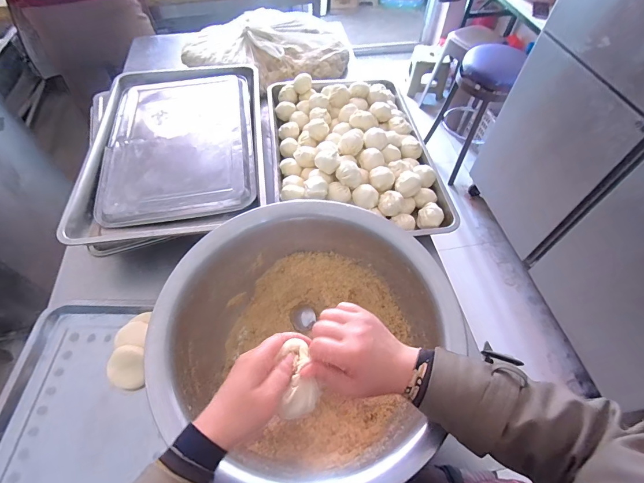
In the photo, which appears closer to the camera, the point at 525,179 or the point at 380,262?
the point at 380,262

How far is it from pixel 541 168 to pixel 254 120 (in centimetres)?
116.8

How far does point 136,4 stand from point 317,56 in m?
0.93

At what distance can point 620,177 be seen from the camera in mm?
1035

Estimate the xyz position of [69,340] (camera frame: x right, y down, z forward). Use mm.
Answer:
(-463, 180, 616)

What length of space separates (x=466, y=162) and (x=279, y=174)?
1502 millimetres

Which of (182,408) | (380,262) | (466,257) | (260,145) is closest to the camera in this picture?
(182,408)

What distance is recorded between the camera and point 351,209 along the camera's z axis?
1.922 ft

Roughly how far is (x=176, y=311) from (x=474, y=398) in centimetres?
39.9

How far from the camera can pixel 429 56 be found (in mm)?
2261

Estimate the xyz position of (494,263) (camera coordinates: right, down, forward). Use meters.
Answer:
(0.841, 0.106, 1.642)

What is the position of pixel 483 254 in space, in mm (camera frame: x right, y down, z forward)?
(793, 64, 1658)

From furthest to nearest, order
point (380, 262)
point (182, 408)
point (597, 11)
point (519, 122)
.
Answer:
point (519, 122) → point (597, 11) → point (380, 262) → point (182, 408)

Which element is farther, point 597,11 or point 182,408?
point 597,11

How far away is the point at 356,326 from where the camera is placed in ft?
1.16

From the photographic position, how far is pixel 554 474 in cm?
32.0

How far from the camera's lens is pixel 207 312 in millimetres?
570

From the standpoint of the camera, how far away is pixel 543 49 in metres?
1.23

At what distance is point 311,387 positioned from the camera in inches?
13.80

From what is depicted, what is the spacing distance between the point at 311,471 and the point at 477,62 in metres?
1.85

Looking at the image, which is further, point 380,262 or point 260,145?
point 260,145

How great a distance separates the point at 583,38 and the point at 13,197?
1.95 meters

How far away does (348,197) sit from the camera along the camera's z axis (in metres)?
0.74
